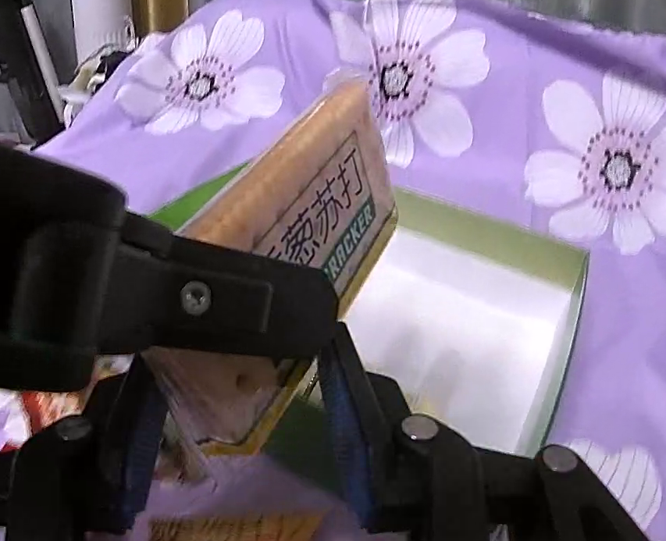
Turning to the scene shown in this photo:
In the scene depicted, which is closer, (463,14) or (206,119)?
(463,14)

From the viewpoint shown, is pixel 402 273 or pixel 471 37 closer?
pixel 402 273

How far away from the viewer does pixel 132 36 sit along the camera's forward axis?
1023 millimetres

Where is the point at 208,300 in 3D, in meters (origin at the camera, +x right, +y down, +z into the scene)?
(-0.018, 0.005, 0.069)

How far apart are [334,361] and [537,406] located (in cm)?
20.2

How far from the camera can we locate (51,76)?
1156mm

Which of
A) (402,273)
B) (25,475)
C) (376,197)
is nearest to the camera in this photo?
(25,475)

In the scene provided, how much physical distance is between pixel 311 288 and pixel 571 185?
1.653 feet

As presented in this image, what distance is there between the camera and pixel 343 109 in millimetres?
127

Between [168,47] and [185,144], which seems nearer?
[185,144]

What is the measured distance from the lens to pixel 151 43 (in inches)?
26.28

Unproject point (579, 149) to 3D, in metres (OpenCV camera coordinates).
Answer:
(0.292, -0.129, 0.493)

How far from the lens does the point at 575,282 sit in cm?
30.6

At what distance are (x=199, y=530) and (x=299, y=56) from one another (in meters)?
0.58

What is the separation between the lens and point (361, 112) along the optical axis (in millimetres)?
132

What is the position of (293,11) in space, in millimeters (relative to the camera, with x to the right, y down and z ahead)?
(-44, -354, 590)

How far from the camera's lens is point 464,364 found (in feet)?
1.01

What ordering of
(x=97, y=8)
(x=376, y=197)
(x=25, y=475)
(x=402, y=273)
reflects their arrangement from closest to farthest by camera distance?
(x=25, y=475), (x=376, y=197), (x=402, y=273), (x=97, y=8)

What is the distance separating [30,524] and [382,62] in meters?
0.59

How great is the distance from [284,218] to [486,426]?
0.22 metres

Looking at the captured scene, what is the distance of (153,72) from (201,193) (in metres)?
0.40

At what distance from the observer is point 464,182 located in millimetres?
539

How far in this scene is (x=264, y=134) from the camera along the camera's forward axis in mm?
587
